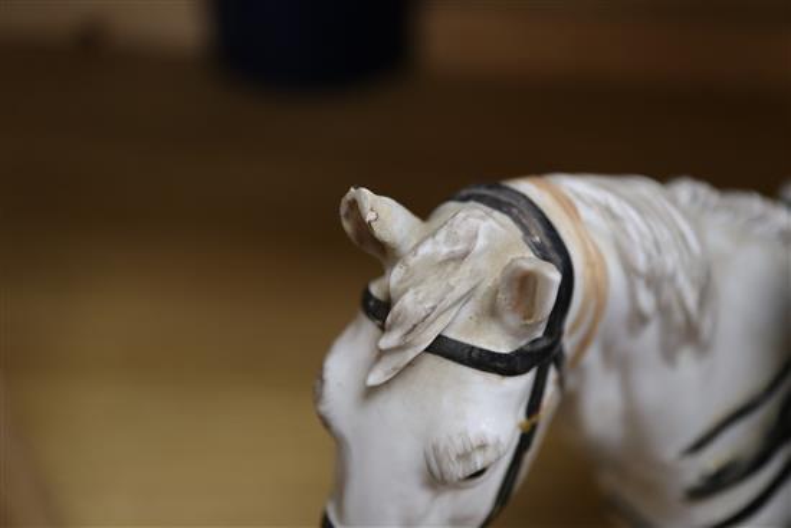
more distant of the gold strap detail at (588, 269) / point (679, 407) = point (679, 407)
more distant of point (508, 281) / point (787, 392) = point (787, 392)
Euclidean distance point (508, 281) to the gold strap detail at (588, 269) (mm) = 19
